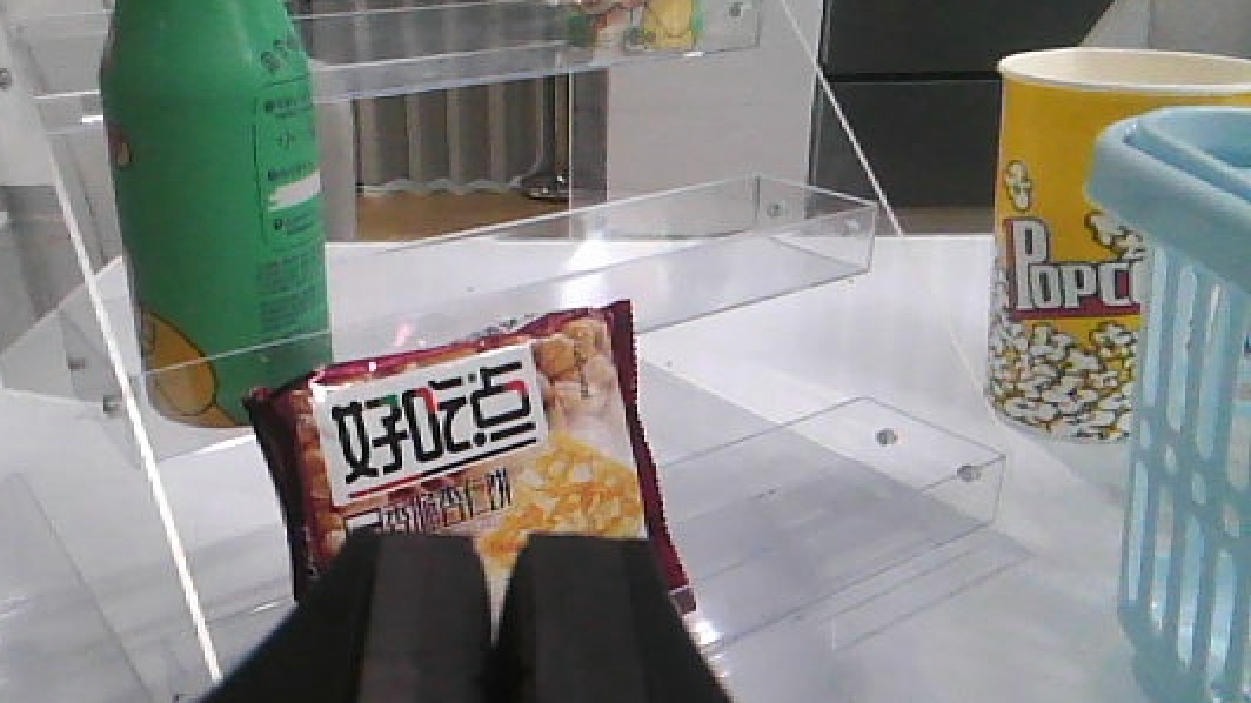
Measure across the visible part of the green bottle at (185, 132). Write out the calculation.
True span ≈ 6.4 cm
Edges: (108, 140), (314, 121)
Apparent span = sqrt((314 - 108)^2 + (140 - 121)^2) = 207 px
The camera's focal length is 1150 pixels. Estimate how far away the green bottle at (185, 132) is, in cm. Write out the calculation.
Depth = focal length * true span / apparent span = 1150 * 6.4 / 207 = 35.6 cm
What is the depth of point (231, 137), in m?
0.350
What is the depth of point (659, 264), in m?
0.463
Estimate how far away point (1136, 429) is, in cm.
39.2
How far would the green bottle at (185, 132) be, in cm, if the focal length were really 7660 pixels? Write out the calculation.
Depth = focal length * true span / apparent span = 7660 * 6.4 / 207 = 236.8 cm
